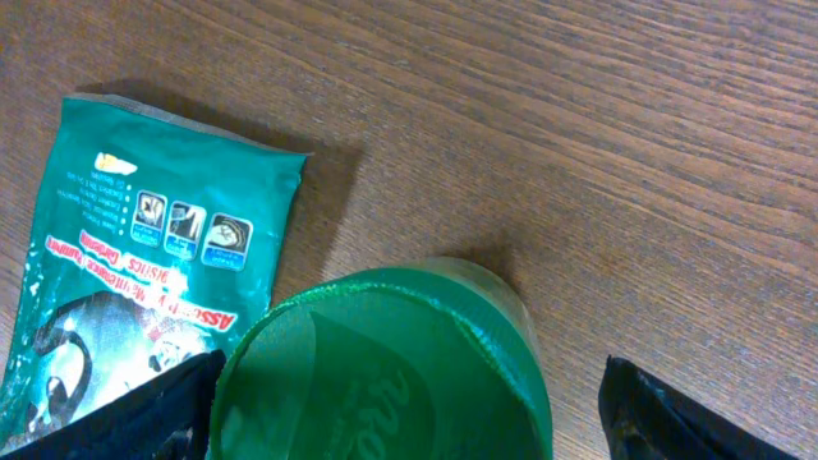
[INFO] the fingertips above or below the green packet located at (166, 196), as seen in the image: below
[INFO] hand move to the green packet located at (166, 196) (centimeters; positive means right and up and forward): -9.2, 1.7, 7.7
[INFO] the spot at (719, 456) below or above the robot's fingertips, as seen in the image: below
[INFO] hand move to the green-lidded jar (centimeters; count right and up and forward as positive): -0.4, 1.8, -1.6
